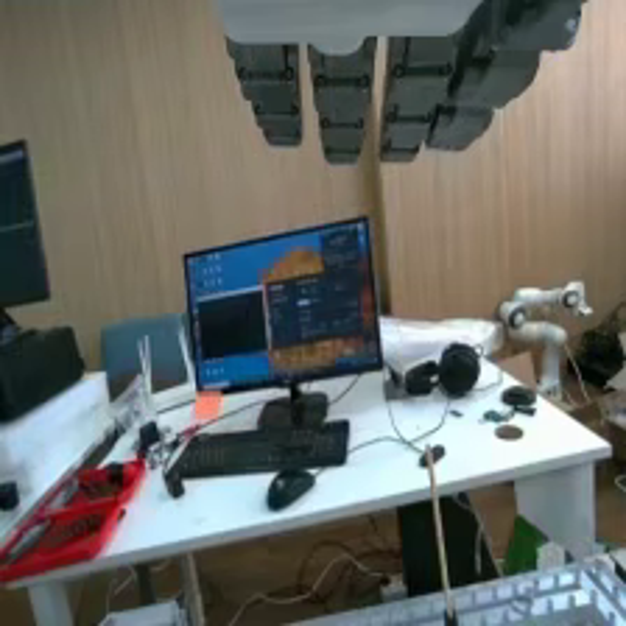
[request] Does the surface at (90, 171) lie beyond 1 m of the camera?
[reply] Yes.
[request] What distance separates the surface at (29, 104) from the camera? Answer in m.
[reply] 2.61 m.
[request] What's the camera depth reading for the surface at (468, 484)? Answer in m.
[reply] 0.75 m.
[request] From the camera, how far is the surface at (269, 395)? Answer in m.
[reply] 1.26 m.
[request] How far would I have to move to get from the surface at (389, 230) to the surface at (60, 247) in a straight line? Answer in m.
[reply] 2.32 m.
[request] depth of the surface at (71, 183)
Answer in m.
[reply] 2.67 m.
